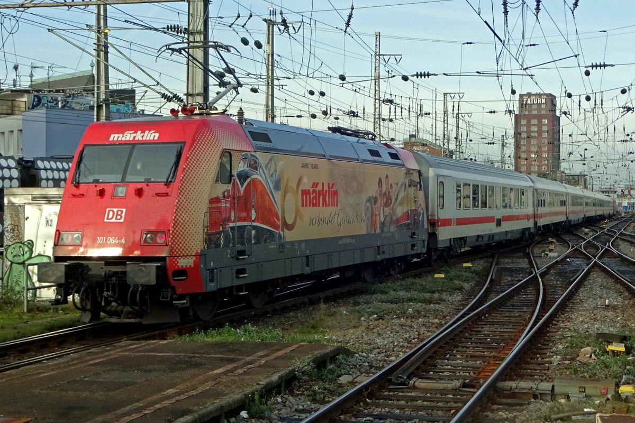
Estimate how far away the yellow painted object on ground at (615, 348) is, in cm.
1016.4
